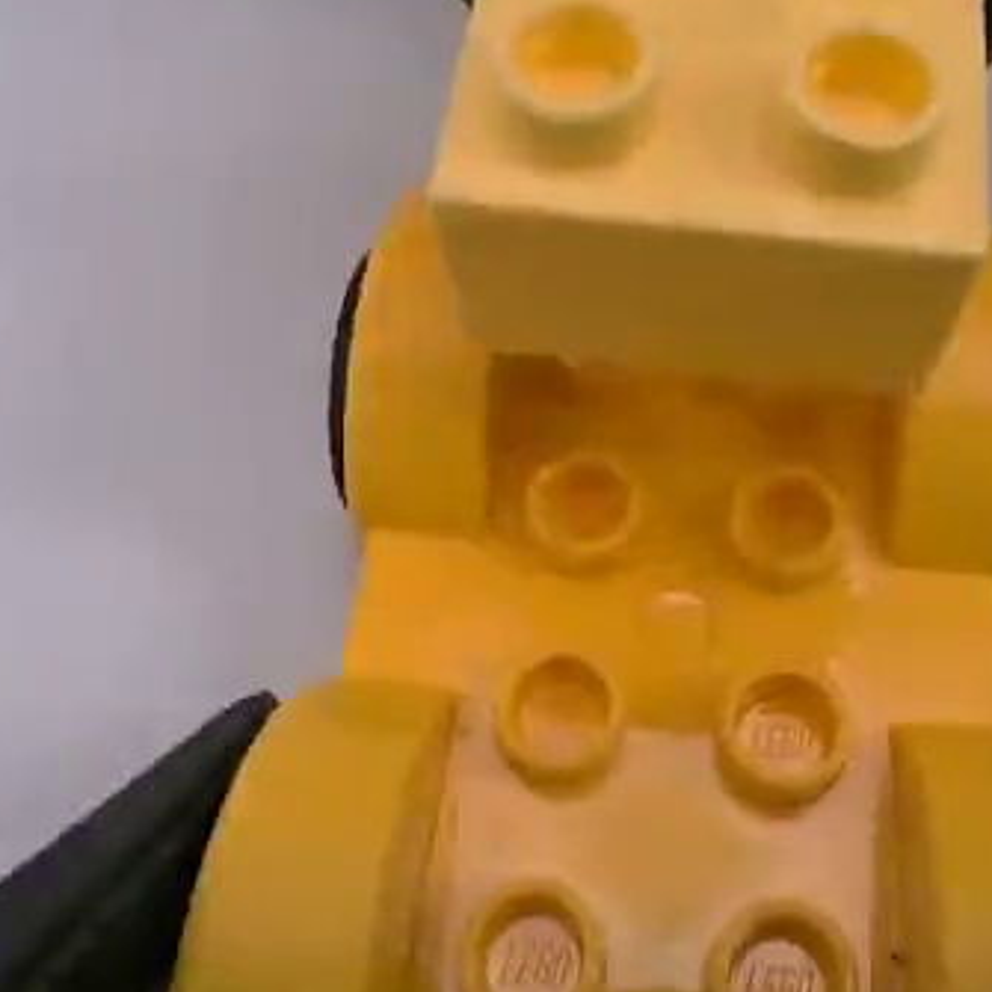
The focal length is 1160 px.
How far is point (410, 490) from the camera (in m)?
0.090
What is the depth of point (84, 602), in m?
0.112
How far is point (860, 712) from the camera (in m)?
0.084
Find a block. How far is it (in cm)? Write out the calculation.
Position in the image: (709, 170)
Edge pixels: (457, 72), (985, 116)
Size in pixels = √((985 - 457)² + (116 - 72)²) = 530 px
Real size ≈ 3.2 cm
Depth = focal length × real size / size in pixels = 1160 × 3.2 / 530 = 7.0 cm
